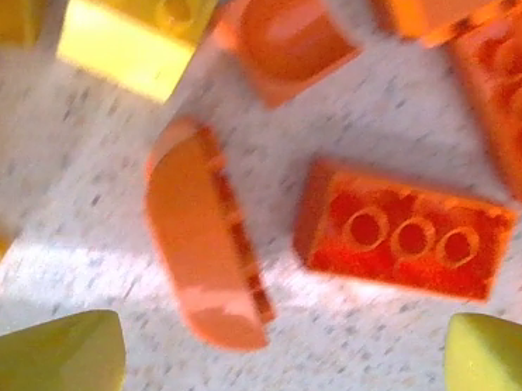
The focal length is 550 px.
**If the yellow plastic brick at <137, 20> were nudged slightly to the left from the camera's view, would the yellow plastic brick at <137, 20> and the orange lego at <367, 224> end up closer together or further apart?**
further apart

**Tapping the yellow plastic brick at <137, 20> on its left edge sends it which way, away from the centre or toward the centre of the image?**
toward the centre

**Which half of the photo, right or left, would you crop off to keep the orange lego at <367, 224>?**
left

